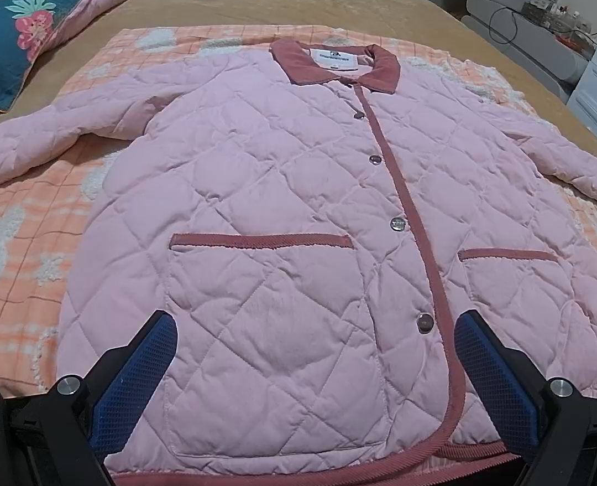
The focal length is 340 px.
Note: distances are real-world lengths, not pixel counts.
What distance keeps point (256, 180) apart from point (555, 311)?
0.309 metres

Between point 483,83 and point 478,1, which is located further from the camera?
point 478,1

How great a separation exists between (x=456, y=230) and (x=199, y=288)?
23.6cm

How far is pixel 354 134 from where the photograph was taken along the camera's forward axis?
0.397 m

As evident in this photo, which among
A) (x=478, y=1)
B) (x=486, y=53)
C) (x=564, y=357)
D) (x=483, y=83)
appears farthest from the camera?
(x=478, y=1)

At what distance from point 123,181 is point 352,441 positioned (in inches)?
11.18

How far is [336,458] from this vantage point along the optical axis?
0.630ft

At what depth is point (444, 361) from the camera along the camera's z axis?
224mm

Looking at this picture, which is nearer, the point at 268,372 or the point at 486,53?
the point at 268,372

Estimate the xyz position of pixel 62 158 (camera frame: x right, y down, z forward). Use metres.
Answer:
(-0.290, -0.098, 0.333)

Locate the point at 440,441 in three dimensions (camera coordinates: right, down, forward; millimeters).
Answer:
(96, 139, 193)

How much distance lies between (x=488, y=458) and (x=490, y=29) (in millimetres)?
2321

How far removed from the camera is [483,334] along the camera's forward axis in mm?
90

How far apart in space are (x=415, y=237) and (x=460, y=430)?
169 millimetres

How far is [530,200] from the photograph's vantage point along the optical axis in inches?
13.89

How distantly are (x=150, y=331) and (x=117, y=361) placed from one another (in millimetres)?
17

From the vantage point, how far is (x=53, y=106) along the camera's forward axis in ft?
1.292

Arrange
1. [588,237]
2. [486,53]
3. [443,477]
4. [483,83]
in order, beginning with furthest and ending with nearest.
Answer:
[486,53] → [483,83] → [588,237] → [443,477]

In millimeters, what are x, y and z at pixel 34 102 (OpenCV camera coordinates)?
(-488, -245, 444)

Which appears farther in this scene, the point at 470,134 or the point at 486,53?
the point at 486,53

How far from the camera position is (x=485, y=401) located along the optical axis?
0.268 feet

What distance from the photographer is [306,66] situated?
49.5cm

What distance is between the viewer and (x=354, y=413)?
202mm
